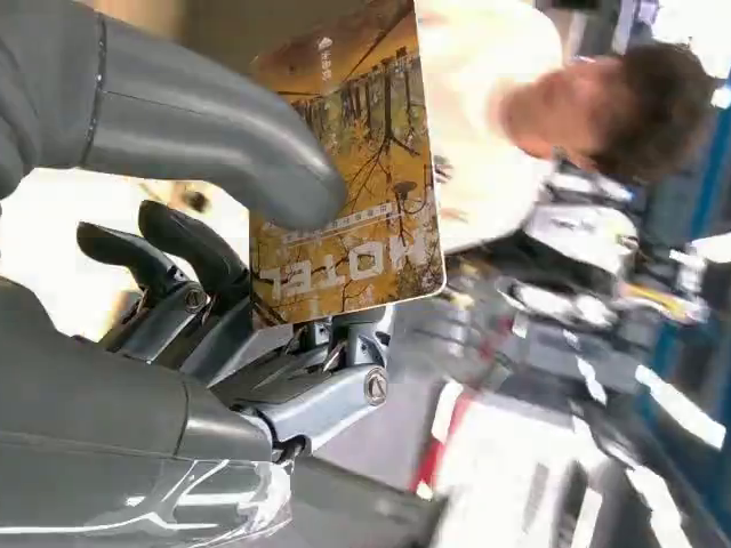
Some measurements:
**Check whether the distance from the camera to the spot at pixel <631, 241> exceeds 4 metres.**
no

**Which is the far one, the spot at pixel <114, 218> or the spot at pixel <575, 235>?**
the spot at pixel <575, 235>

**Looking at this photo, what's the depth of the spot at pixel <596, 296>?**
around 1.95 metres

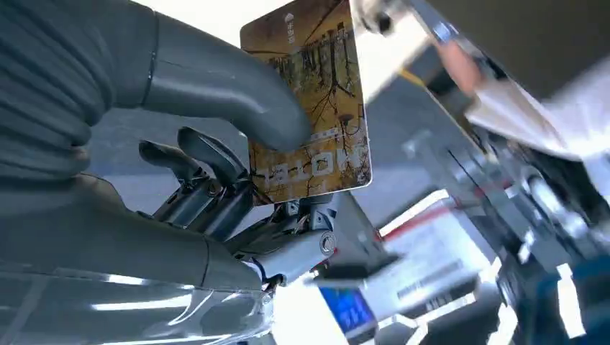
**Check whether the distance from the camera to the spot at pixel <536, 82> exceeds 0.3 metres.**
no

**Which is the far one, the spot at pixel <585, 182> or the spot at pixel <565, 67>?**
the spot at pixel <585, 182>

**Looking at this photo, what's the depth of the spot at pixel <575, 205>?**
around 1.60 metres

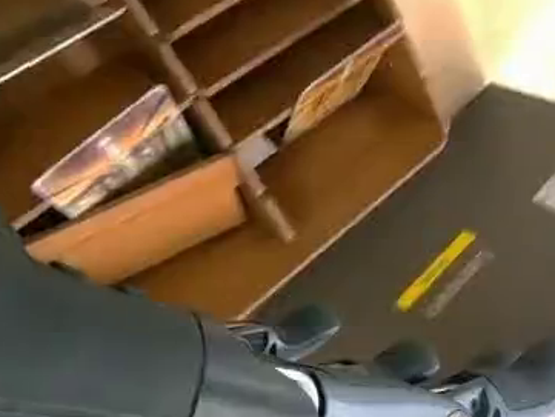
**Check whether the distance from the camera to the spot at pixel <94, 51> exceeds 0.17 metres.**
yes

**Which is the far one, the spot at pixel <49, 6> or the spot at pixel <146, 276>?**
the spot at pixel <146, 276>

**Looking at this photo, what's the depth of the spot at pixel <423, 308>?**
around 0.45 metres

